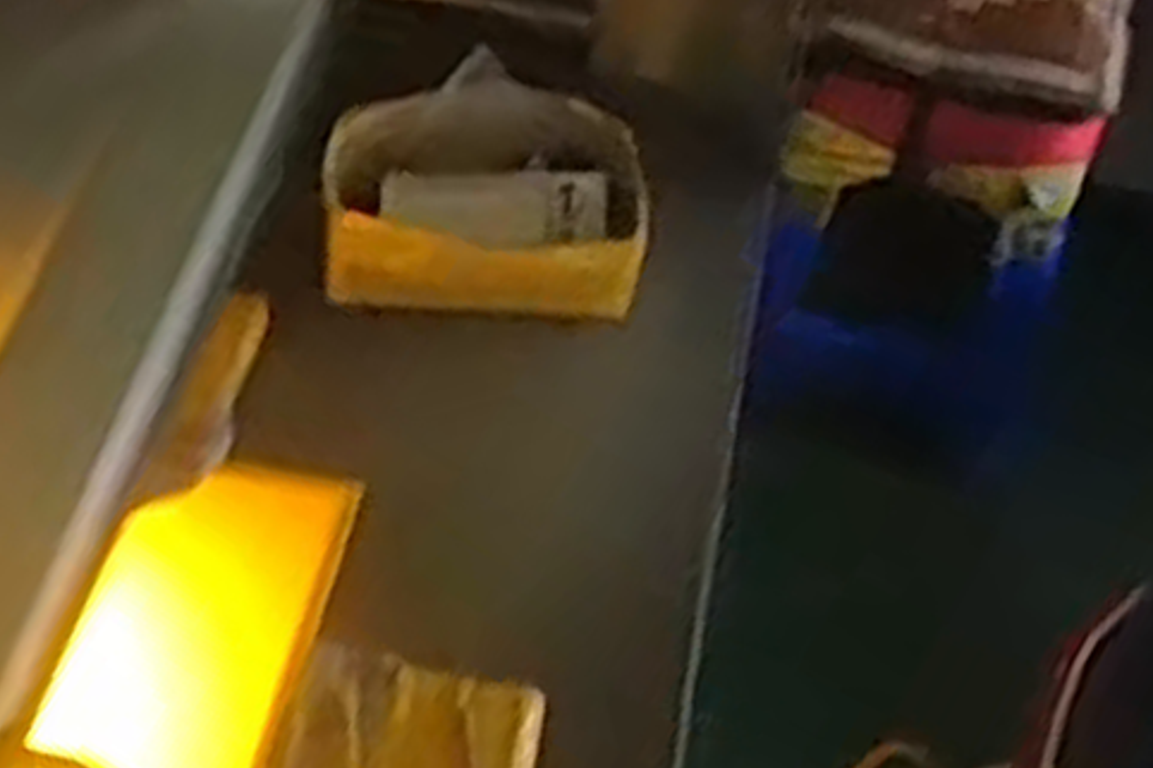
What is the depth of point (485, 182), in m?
1.15
